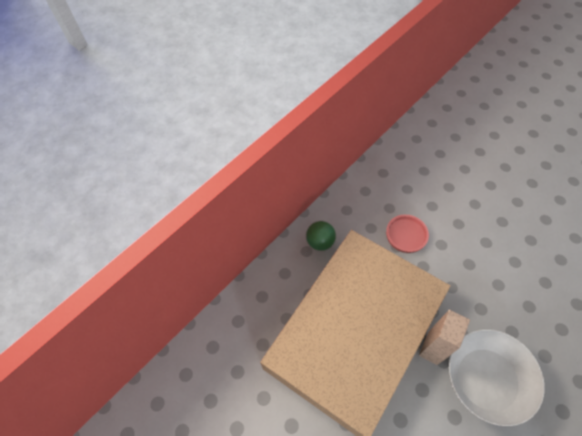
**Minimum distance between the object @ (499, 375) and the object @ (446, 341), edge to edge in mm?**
5

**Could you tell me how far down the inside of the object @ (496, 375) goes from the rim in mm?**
25

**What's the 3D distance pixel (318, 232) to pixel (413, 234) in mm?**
147

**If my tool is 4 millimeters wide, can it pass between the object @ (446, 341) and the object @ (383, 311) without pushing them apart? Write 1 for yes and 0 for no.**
1

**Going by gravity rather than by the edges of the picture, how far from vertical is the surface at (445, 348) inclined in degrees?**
0

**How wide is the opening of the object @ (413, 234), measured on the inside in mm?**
54

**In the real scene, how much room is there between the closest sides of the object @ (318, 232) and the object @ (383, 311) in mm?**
13

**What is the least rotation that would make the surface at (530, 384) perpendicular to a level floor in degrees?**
38

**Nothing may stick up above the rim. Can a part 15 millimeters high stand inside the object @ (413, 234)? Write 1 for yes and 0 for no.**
0

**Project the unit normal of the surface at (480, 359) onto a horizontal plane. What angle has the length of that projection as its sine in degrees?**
0

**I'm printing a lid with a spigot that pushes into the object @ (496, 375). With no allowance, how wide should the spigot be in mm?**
107

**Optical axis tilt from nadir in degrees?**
29

